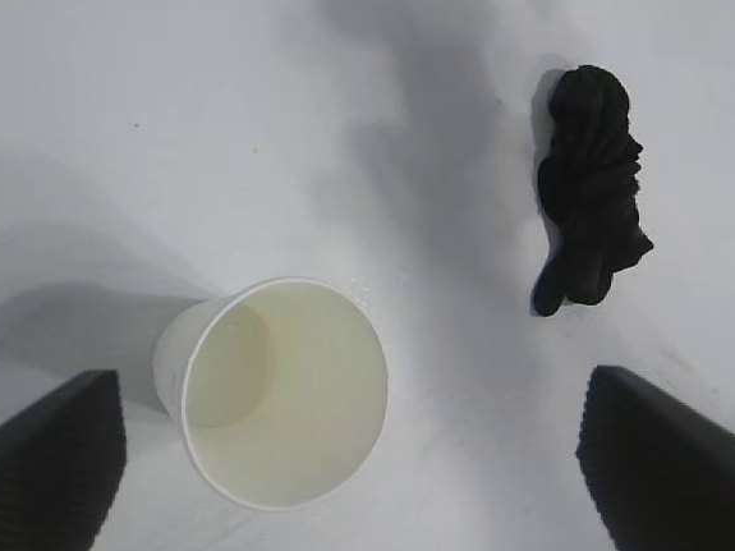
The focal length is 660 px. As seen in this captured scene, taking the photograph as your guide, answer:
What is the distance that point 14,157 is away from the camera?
0.22m

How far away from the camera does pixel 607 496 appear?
0.12 m

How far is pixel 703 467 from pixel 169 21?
9.21 inches

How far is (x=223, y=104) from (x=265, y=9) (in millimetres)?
45

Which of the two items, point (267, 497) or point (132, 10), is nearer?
point (267, 497)

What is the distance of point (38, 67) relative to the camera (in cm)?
22.5

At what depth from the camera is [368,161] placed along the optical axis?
295 mm

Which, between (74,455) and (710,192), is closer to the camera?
(74,455)

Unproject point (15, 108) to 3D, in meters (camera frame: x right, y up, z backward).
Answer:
(-0.119, 0.057, -0.222)

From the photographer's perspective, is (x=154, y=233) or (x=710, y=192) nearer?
(x=154, y=233)

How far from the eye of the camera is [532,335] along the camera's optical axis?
343 mm

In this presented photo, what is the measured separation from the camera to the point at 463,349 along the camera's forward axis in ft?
1.05

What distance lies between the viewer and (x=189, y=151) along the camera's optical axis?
25.3cm

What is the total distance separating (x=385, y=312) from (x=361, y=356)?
0.07 meters

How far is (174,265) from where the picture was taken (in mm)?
250

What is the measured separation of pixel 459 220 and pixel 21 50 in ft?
0.64

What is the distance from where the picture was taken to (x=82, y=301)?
0.763ft

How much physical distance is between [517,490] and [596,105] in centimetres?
19.7

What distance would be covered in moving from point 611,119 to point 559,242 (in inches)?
2.64

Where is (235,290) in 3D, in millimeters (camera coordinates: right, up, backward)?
(-52, -6, -262)

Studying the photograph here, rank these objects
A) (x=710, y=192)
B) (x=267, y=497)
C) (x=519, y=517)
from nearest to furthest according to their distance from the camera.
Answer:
(x=267, y=497) < (x=519, y=517) < (x=710, y=192)

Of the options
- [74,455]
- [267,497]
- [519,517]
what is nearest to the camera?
[74,455]

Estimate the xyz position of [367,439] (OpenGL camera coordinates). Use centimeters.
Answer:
(0.0, -5.3, -21.4)
